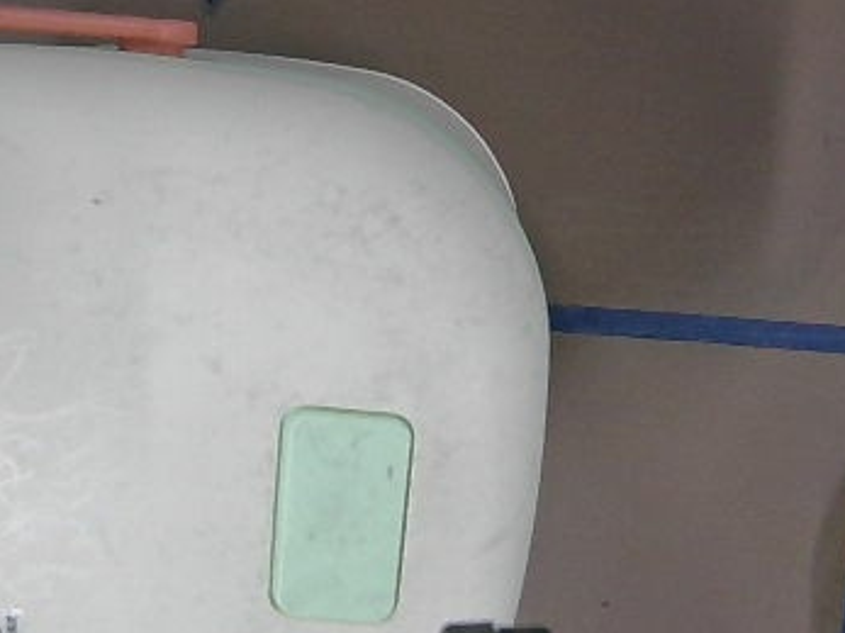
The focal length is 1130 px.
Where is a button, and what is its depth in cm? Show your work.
Location: (339, 514)
Edge pixels: (275, 511), (404, 520)
Apparent size = √((404 − 275)² + (520 − 511)²) = 129 px
True size ≈ 2.5 cm
Distance = focal length × true size ÷ apparent size = 1130 × 2.5 ÷ 129 = 21.9 cm
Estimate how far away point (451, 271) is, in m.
0.213
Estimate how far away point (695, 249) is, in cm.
38.8
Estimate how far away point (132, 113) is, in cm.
21.2
